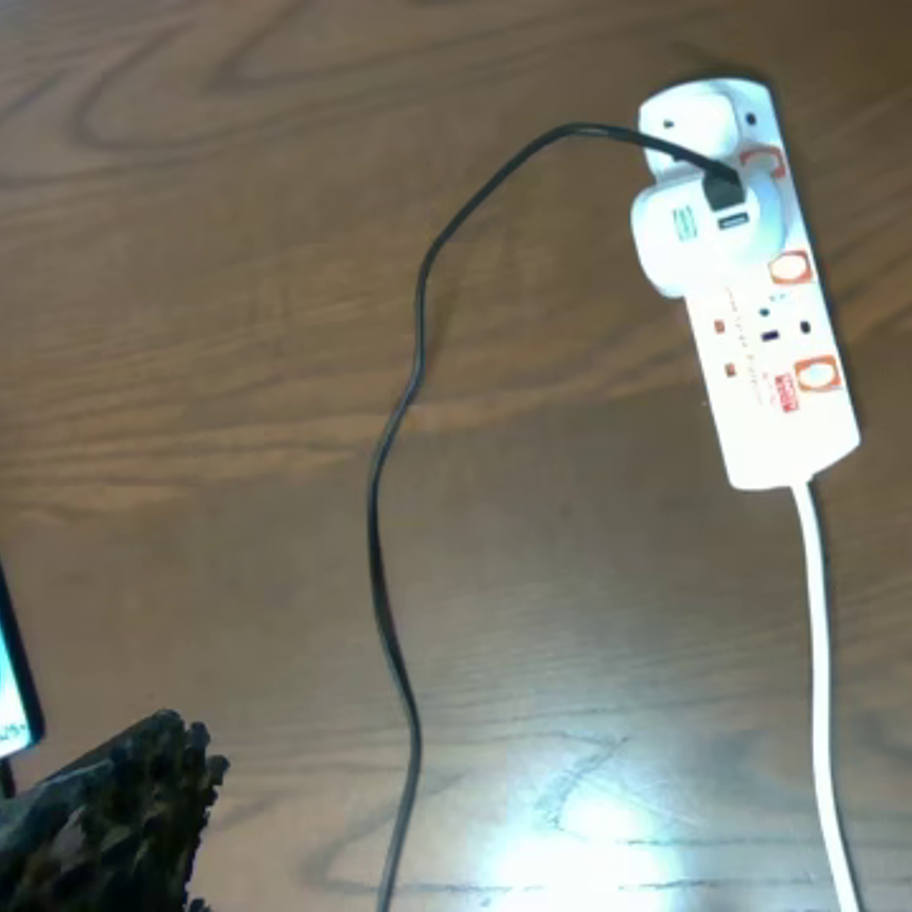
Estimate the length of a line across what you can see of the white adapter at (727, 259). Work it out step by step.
Actual span ≈ 20.6 cm
Opposite edges: (680, 88), (790, 486)
Apparent span = √((790 - 680)² + (486 - 88)²) = 413 px
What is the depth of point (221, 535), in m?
0.480
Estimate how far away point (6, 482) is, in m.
0.512
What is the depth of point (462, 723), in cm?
44.4
